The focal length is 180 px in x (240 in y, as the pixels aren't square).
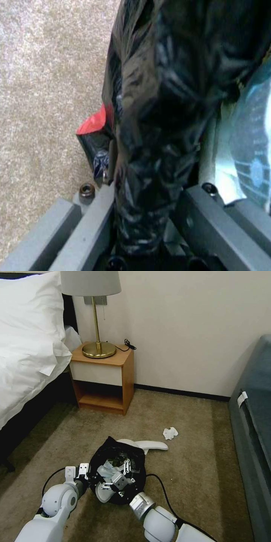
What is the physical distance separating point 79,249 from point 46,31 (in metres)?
0.324

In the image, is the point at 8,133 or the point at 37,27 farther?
the point at 37,27

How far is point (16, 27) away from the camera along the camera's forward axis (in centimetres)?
29.4

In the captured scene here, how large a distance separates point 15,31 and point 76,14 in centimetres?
10.8

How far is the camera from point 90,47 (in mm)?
318

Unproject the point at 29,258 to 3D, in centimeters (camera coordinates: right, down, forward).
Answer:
(-3.6, 3.2, 5.9)

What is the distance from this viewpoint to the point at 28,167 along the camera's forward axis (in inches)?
9.91

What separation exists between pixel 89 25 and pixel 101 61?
60mm

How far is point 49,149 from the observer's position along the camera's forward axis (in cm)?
26.4

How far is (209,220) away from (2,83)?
31.7 centimetres

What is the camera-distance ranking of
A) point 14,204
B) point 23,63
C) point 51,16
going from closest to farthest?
point 14,204 < point 23,63 < point 51,16

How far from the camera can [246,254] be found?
68mm

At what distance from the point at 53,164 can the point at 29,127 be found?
0.187ft

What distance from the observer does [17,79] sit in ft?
0.905

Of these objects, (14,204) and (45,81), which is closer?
(14,204)

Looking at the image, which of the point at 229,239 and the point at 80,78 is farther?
the point at 80,78

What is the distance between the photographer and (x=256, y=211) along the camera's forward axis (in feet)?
0.279

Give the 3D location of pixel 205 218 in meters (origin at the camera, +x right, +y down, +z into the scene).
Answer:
(0.029, 0.026, 0.080)

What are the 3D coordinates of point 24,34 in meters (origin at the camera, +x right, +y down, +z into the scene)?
(-0.189, -0.130, 0.295)

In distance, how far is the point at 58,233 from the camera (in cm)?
7.0

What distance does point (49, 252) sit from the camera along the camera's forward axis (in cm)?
6.5

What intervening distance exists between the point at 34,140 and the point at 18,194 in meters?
0.061

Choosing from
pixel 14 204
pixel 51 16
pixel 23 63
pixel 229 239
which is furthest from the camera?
pixel 51 16
